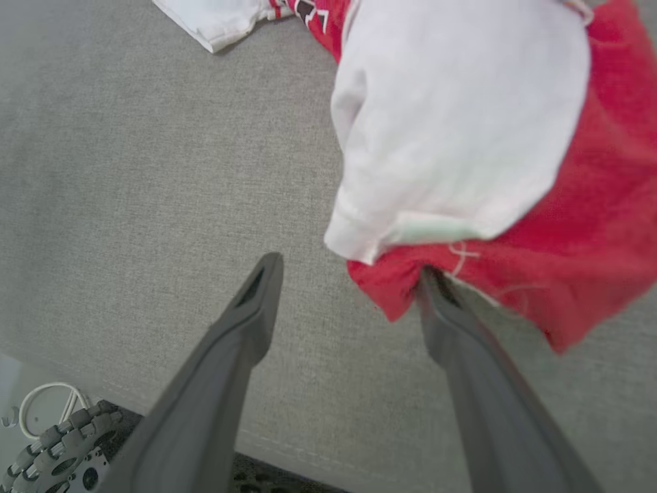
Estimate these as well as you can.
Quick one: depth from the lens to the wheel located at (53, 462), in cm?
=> 40.5 cm
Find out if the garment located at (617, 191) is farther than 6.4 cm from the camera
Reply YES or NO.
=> YES
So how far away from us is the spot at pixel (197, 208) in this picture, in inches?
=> 7.8 in
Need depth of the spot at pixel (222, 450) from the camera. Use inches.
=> 2.6 in
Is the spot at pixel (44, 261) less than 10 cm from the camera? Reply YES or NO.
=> NO
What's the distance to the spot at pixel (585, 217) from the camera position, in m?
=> 0.100 m
